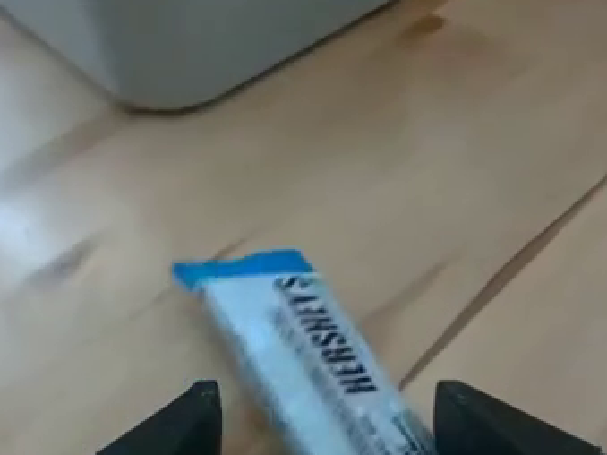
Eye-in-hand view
Query: What's the end-effector-frame vertical offset between the gripper's line and the blue-and-white candy bar at (308, 360)?
Result: 0.6 cm up
Query: How far does the hand need to go straight ahead to be even with the blue-and-white candy bar at (308, 360)?
Result: About 0.6 cm
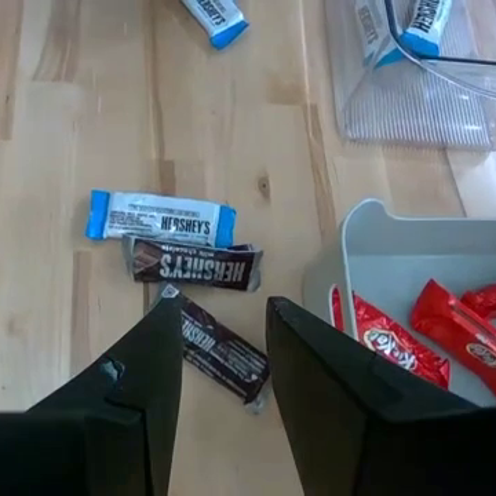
Query: What's the end-effector-frame vertical offset between the gripper's line and the brown bar at (222, 354)?
Result: 9.5 cm down
Query: How far does the hand need to go straight ahead to be even with the brown bar at (222, 354)?
Result: About 12.7 cm
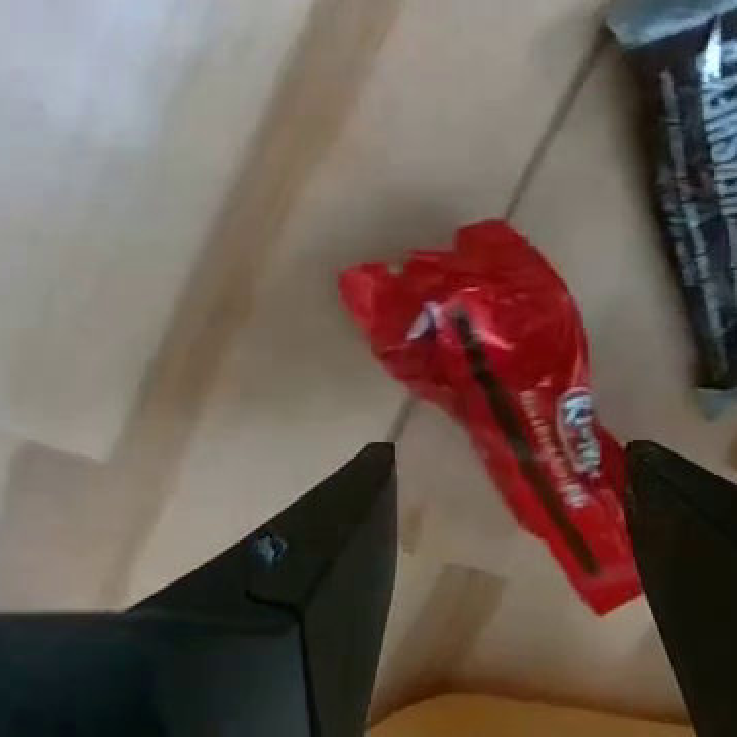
Query: What's the end-effector-frame vertical offset between the gripper's line and the red-wrapped candy at (500, 400)?
Result: 1.1 cm up
Query: How far does the hand need to go straight ahead to be even with the red-wrapped candy at (500, 400)?
Result: About 0.6 cm
